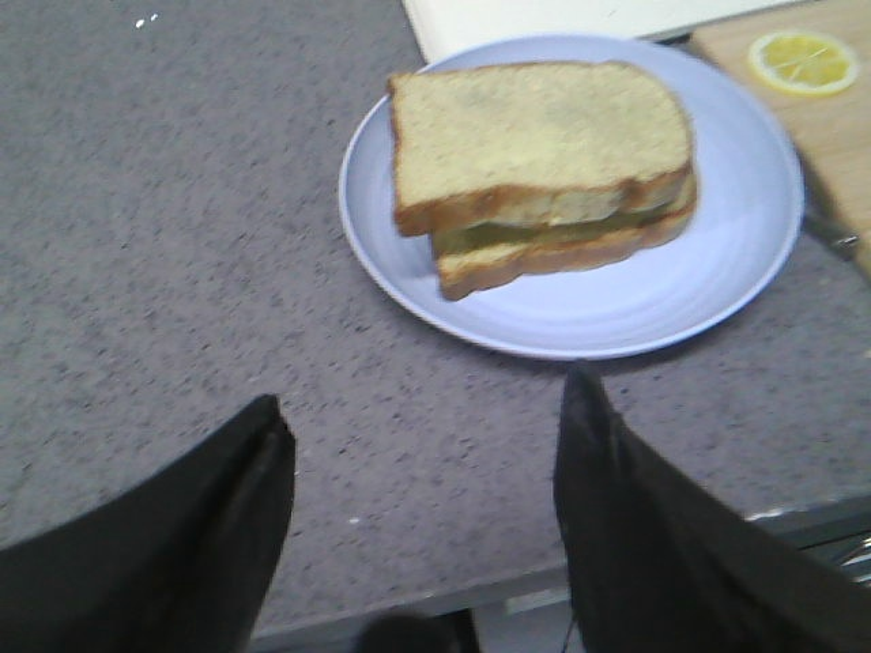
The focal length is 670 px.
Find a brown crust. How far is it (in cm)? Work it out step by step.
Position in the image: (581, 255)
Edges: (441, 293), (692, 214)
Apparent span = √((692 - 441)² + (293 - 214)²) = 263 px
Physical span ≈ 12.8 cm
Depth = focal length · physical span / apparent span = 670 · 12.8 / 263 = 32.6 cm
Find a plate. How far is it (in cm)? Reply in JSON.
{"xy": [645, 302], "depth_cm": 31.9}
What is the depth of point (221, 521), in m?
0.085
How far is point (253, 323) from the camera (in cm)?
34.1
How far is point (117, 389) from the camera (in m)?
0.327
